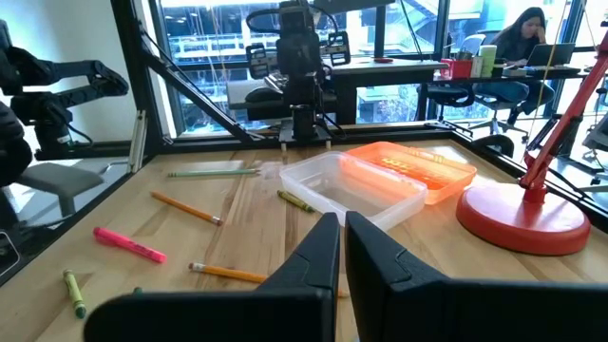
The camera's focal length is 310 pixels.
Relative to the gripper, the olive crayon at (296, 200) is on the left.
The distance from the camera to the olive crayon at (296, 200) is 48 cm.
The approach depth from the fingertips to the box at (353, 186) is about 39 cm.
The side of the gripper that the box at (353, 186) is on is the right.
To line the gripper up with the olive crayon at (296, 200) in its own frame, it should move 3 cm to the left and 16 cm down.
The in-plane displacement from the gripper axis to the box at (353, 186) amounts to 6 cm to the right and 15 cm down.
